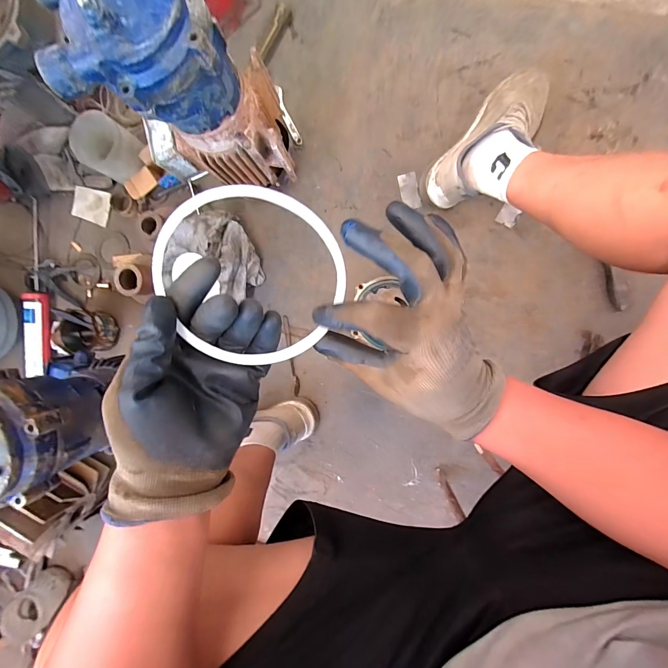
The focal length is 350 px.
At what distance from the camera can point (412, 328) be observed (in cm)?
24.9

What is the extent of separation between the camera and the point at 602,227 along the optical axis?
1.504ft

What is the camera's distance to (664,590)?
282 mm

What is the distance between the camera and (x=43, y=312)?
0.89 metres

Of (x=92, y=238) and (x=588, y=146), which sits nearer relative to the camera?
(x=588, y=146)

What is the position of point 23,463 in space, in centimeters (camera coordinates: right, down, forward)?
(-38.2, 16.0, 43.5)

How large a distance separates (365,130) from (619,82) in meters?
0.52

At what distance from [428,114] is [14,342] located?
3.794 feet

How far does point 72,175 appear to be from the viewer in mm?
871

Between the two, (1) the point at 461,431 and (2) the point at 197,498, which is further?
(1) the point at 461,431

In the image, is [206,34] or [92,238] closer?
[206,34]

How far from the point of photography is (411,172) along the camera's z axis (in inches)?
30.96

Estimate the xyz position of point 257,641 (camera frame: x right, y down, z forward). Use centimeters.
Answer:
(-6.9, 27.7, 31.8)

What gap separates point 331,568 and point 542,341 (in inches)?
24.99

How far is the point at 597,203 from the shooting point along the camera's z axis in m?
0.46

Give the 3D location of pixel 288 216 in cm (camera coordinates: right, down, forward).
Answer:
(-10.4, -26.7, 80.0)

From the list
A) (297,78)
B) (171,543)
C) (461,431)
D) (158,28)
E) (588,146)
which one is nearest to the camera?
(171,543)

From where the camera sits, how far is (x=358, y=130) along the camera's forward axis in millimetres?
802

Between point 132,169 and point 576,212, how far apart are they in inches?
35.14

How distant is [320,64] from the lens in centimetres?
82.6

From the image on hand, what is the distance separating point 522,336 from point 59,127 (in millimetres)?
1142

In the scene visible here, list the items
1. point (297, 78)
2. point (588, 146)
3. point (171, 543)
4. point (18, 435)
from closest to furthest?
point (171, 543) < point (18, 435) < point (588, 146) < point (297, 78)

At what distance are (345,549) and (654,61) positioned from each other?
3.548 feet
